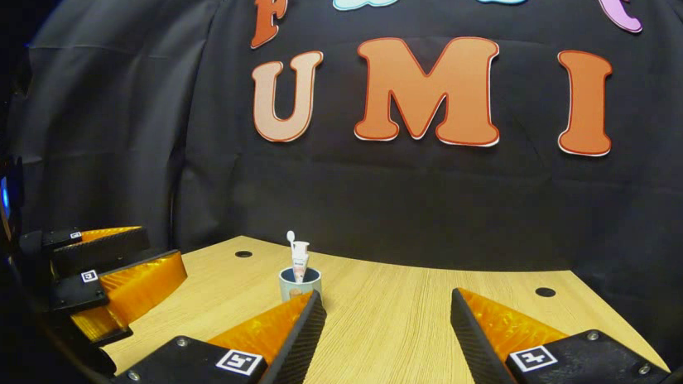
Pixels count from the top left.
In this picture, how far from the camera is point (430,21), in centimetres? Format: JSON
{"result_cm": 49.4}
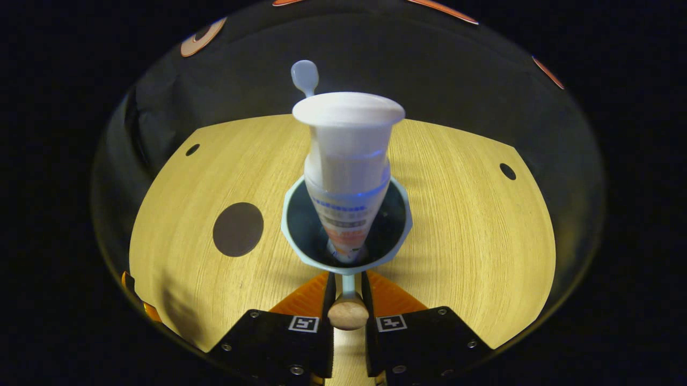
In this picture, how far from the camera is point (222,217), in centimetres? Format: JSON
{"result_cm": 18.9}
